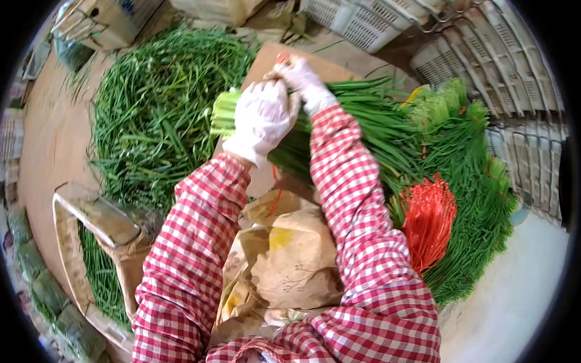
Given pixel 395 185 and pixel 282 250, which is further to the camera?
pixel 395 185

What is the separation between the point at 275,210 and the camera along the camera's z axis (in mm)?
331

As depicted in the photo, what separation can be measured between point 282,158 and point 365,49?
27.85 inches

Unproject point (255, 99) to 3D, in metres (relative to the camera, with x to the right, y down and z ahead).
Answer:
(-0.051, -0.123, 0.261)

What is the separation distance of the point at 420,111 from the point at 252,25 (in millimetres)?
753

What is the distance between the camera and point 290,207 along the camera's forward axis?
34.3 cm

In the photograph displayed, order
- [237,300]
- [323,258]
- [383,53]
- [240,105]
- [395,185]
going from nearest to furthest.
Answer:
[323,258]
[240,105]
[237,300]
[395,185]
[383,53]

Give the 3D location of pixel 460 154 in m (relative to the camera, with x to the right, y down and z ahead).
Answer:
(0.584, -0.094, 0.447)

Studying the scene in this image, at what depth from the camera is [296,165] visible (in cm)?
35.3

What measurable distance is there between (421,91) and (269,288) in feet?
3.114

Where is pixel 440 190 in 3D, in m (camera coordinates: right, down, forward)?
(0.440, 0.023, 0.427)

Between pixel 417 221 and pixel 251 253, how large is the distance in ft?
1.548

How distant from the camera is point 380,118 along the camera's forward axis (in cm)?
34.2

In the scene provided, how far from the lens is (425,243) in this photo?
0.444 m

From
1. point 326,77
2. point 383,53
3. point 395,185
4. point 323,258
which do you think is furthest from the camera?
point 383,53

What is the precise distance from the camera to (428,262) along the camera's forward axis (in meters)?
0.436

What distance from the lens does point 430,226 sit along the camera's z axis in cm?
44.1

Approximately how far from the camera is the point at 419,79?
0.672 m

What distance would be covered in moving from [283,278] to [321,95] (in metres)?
0.275

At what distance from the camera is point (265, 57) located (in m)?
0.374

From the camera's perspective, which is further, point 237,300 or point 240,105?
point 237,300

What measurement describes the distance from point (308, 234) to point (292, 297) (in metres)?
0.094

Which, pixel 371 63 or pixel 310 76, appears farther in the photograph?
pixel 371 63
